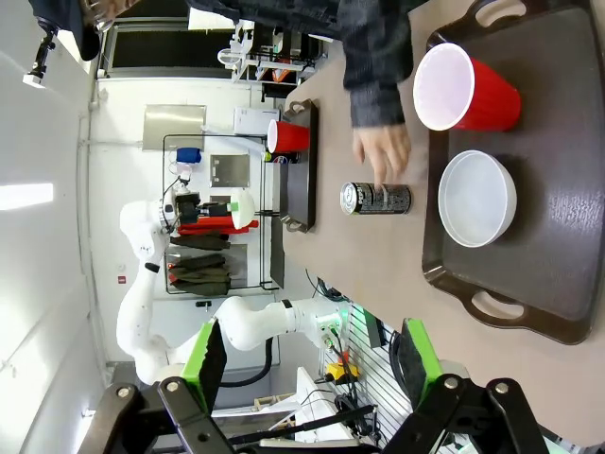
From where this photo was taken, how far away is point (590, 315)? About 0.26 m
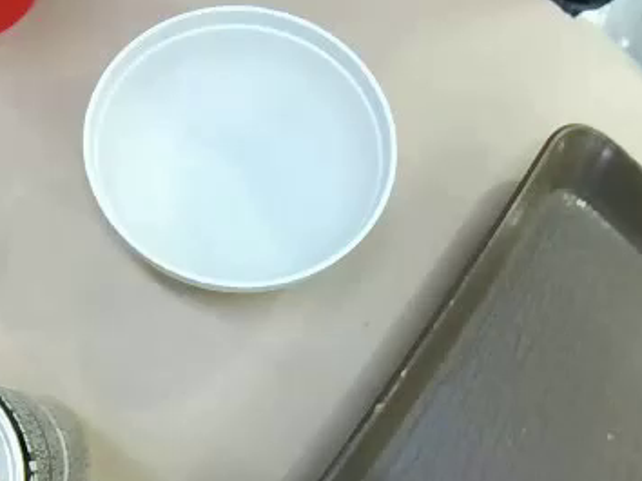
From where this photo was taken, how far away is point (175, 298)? About 0.26 m
